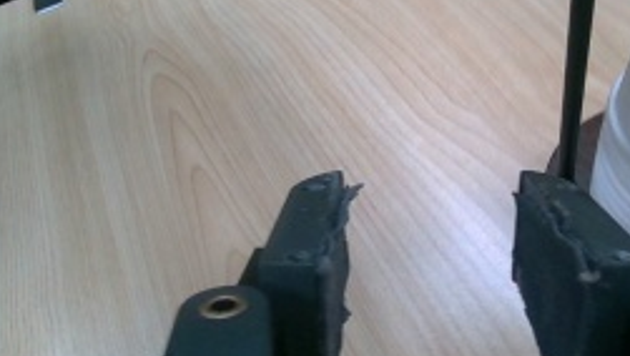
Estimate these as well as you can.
What's the distance from my viewpoint to the spot at (437,339) (meters)?

0.194m

What's the depth to the spot at (1,329) (meters)?

0.251m

Please tell me the depth of the spot at (382,114) as seen from the camera. Give it in meters.

0.274m

How far away does the spot at (443,136) sit from the point where this was shot (meters)?

0.254m

